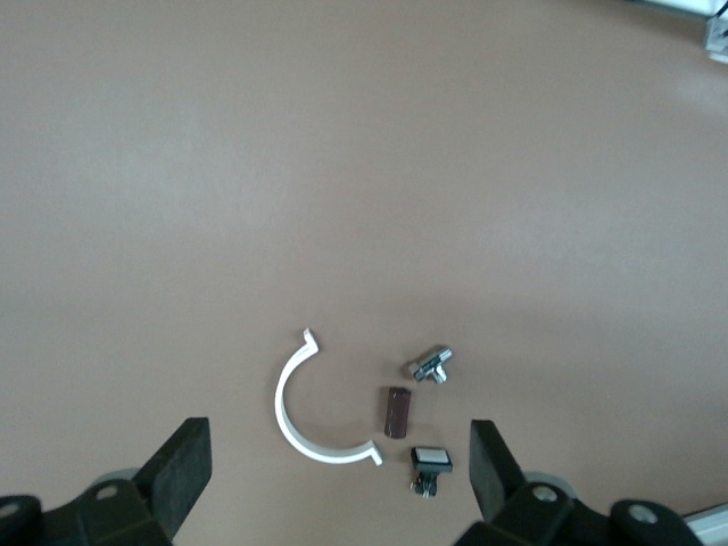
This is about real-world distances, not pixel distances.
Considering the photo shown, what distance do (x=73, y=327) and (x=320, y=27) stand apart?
47.9cm

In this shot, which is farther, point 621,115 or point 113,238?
point 621,115

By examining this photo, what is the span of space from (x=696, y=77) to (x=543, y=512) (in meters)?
0.708

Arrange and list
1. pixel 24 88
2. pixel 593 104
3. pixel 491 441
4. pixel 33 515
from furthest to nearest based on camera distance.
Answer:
pixel 593 104 > pixel 24 88 > pixel 491 441 > pixel 33 515

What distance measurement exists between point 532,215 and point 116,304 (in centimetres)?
54.6

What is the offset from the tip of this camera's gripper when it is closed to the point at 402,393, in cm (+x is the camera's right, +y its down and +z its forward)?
(5.5, 8.7, 40.7)

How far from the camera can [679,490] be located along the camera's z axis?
2.116 ft

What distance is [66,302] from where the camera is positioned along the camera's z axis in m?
0.540

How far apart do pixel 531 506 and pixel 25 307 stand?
2.071 feet

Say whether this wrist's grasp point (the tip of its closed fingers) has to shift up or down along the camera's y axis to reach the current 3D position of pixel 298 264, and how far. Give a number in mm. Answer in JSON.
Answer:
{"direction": "up", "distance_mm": 79}

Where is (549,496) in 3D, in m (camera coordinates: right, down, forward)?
(0.043, 0.052, 0.103)

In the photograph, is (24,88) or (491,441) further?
(24,88)

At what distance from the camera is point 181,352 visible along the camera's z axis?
55.8cm

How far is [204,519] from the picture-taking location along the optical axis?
58.2 cm

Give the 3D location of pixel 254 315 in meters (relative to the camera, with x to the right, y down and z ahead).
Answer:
(-0.145, 0.048, 0.562)

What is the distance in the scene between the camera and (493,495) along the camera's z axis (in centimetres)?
12.2

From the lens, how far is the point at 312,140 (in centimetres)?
54.8

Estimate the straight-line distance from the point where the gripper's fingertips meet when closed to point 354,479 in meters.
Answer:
0.480

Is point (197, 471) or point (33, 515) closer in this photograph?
point (33, 515)

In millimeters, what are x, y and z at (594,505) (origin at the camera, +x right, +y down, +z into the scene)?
(329, 330, 633)

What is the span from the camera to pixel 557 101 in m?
0.572

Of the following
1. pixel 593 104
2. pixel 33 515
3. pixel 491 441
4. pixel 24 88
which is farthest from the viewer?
pixel 593 104

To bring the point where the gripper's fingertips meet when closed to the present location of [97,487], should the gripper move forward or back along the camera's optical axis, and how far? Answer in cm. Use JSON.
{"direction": "back", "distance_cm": 5.1}

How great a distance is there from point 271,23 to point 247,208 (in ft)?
0.741

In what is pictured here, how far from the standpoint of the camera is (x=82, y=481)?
56.2cm

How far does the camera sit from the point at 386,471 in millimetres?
598

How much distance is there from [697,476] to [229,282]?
727 mm
